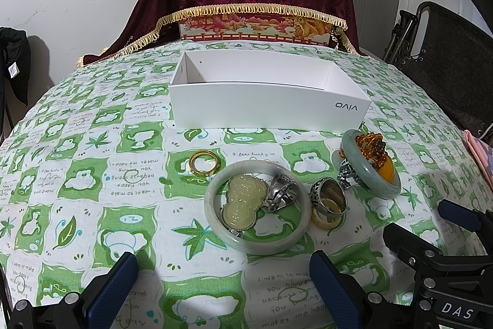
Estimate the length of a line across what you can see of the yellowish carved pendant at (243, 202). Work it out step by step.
Physical size ≈ 2.3 cm
Edges: (226, 198), (260, 207)
Size in the image = √((260 - 226)² + (207 - 198)²) = 35 px
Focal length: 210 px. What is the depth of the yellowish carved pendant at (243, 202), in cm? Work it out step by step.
Depth = focal length · physical size / size in the image = 210 · 2.3 / 35 = 13.8 cm
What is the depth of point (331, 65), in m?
0.202
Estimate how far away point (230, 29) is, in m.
0.408
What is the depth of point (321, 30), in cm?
38.3
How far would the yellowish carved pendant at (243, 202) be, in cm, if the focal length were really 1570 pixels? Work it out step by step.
Depth = focal length · physical size / size in the image = 1570 · 2.3 / 35 = 103.2 cm
